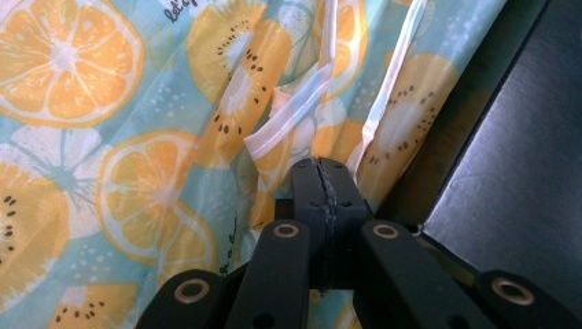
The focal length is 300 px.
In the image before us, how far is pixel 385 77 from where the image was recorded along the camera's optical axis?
3.76 inches

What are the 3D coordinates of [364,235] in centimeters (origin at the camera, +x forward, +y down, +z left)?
(7.2, 1.7, -1.8)

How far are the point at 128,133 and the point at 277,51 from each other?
0.197ft

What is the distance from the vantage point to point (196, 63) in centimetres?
11.3

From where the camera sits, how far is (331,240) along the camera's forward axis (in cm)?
8.0

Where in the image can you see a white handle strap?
(288, 124)

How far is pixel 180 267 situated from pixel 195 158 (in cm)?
3.9

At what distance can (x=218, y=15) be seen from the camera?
11.8 centimetres

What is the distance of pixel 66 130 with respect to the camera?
10.3cm

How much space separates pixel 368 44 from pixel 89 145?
0.330 ft

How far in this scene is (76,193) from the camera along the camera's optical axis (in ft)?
0.339

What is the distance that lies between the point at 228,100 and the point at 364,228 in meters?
0.070

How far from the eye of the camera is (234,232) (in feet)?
0.301

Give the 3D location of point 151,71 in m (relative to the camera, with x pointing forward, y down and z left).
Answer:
(0.110, -0.034, 0.052)

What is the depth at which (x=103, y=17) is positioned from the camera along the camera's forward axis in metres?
0.109
